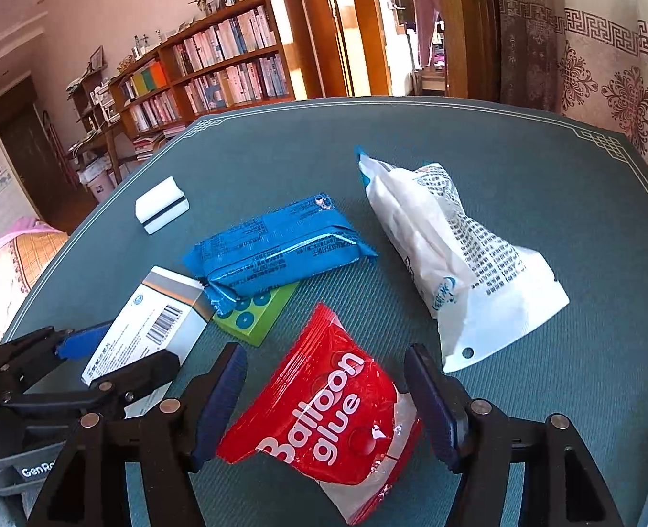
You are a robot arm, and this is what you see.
Point (x=372, y=329) appears at a camera distance of 14.7 centimeters.
Comparing point (x=222, y=131) with point (x=87, y=152), the nearer to the camera is point (x=222, y=131).
The camera sees point (x=333, y=422) at a depth of 9.3 centimeters.
Of point (x=505, y=325) and point (x=420, y=83), the one farther from the camera is point (x=420, y=83).
Point (x=461, y=89) has a depth from the camera of 42.5 centimeters.
